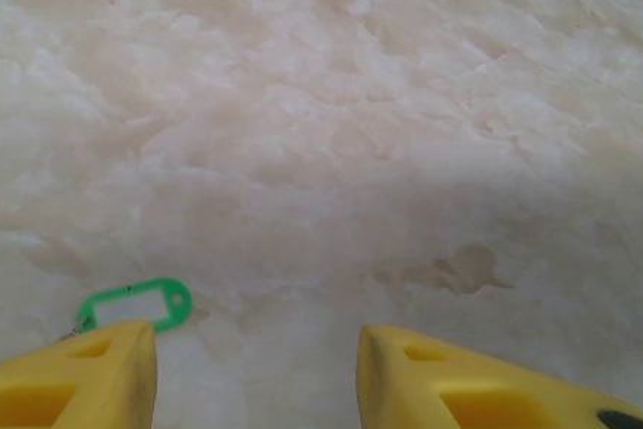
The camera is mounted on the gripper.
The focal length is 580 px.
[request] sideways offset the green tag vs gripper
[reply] 0.057 meters left.
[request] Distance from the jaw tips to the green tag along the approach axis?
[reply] Around 0.120 meters.
